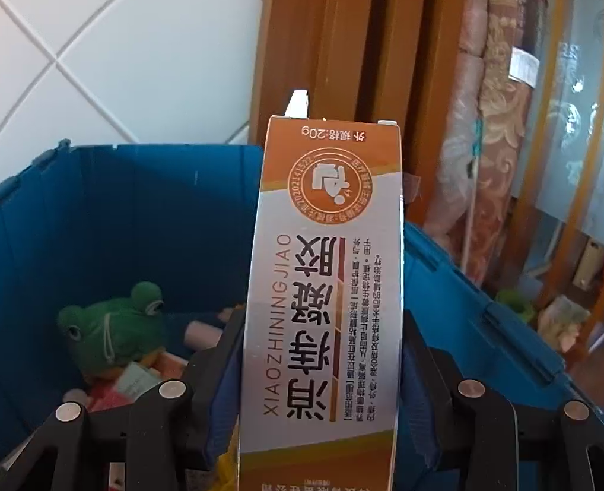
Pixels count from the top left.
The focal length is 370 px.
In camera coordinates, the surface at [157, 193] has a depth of 20.2in.
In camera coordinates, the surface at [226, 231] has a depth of 22.1in.
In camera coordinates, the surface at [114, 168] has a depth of 18.9in.
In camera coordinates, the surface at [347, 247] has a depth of 4.3in.
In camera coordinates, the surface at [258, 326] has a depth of 4.0in.
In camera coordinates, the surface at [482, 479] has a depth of 2.0in.
